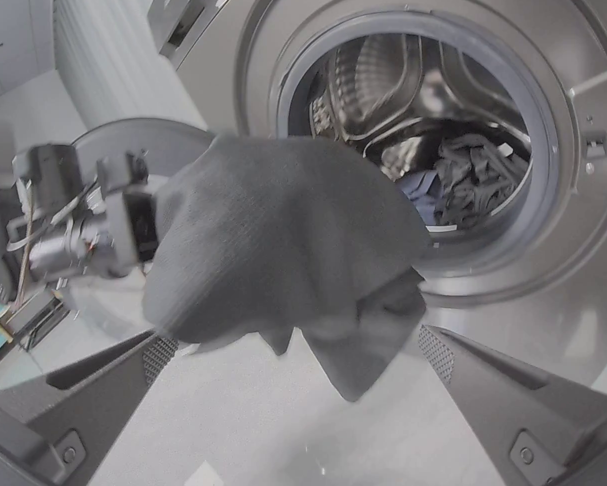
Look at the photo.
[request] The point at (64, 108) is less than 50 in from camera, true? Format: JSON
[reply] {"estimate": false}
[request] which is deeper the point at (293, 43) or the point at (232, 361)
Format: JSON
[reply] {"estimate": "point at (232, 361)"}
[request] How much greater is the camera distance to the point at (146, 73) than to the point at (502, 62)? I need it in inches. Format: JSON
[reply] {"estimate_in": 42.3}
